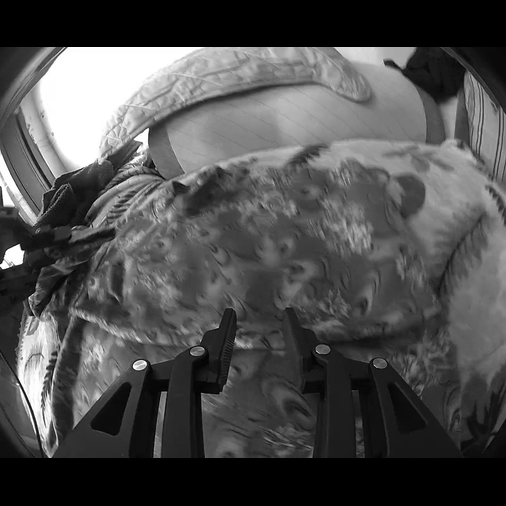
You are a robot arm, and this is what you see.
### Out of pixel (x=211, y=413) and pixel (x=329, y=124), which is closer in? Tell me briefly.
Going with pixel (x=211, y=413).

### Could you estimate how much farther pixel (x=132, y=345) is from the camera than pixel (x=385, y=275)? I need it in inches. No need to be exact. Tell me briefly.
Around 1 inch deeper.

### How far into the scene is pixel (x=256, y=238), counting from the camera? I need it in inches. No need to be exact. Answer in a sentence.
It's 7 inches away.

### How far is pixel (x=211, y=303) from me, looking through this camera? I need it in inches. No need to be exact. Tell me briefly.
Close to 6 inches.

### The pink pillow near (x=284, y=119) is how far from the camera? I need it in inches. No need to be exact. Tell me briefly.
12 inches.

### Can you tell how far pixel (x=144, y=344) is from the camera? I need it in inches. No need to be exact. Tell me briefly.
Roughly 5 inches from the viewpoint.

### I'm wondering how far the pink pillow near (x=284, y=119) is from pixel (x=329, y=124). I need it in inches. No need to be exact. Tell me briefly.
Best guess: 4 inches.

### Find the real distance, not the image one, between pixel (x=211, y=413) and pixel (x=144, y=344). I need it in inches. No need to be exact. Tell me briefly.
Approximately 3 inches.

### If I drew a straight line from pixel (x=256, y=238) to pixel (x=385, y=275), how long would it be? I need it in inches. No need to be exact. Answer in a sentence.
It's about 4 inches.

